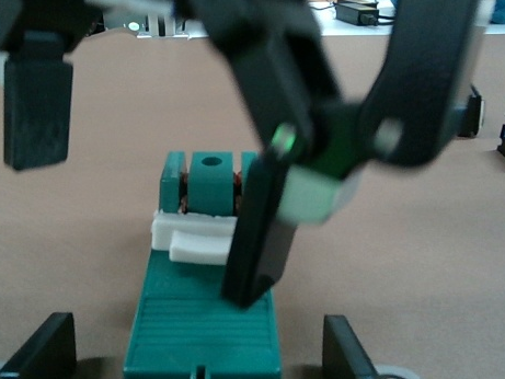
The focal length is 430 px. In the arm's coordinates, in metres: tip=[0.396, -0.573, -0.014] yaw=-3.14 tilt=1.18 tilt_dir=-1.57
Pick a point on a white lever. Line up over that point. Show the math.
White lever: pixel (192, 237)
Spot straight below the gripper: (199, 338)
Gap right in the picture ≈ 0.000 m
Gap up in the picture ≈ -0.004 m
Picture right, in the arm's axes = (cos(yaw), sin(yaw)) = (cos(-3.14), sin(-3.14)) = (-1.000, -0.002)
Picture up, in the arm's axes = (-sin(yaw), cos(yaw)) = (0.002, -1.000)
Move = gap right * picture right + gap up * picture up = 0.000 * (-1.000, -0.002) + (-0.004) * (0.002, -1.000) = (0.000, 0.004) m
Target = tip + move = (0.396, -0.573) + (0.000, 0.004) = (0.396, -0.569) m
Length of the move = sqrt(0.000^2 + 0.004^2) = 0.004 m
Already lined up (within 0.02 m)? 0.004 < 0.02, so yes
